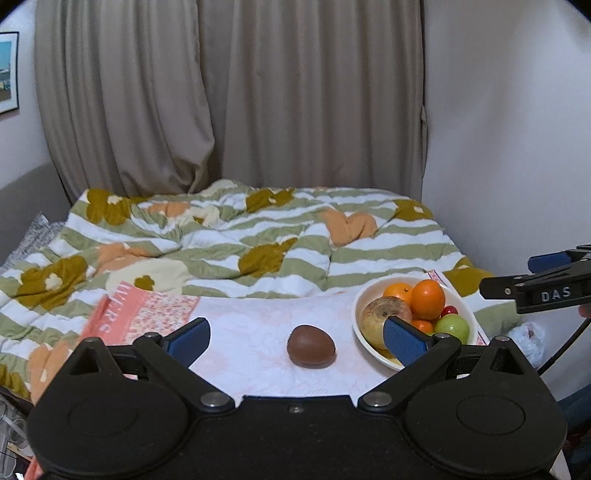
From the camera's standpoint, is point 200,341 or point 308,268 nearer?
point 200,341

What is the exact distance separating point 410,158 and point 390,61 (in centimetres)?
55.0

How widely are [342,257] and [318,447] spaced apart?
87.1cm

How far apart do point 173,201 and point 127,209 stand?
0.984 feet

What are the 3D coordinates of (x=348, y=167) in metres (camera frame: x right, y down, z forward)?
(0.293, -0.503, 1.478)

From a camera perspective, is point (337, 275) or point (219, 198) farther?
point (219, 198)

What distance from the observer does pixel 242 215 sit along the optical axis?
3.742 ft

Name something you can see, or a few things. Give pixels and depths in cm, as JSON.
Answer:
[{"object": "brown kiwi", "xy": [311, 346], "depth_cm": 34.5}, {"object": "white towel", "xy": [240, 325], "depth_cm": 41.7}]

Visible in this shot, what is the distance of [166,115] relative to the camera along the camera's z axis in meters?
1.104

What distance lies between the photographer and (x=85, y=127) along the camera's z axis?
1.071 m

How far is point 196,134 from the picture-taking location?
1.178 m

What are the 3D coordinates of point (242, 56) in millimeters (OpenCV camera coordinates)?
(-257, -970, 1054)

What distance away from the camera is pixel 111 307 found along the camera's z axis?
1.400 ft

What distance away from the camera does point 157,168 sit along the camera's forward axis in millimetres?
1254

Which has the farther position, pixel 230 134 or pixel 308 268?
pixel 230 134

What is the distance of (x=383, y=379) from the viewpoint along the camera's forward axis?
32.9 cm

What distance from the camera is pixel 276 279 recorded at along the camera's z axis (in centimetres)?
75.1

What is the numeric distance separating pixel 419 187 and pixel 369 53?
2.591ft
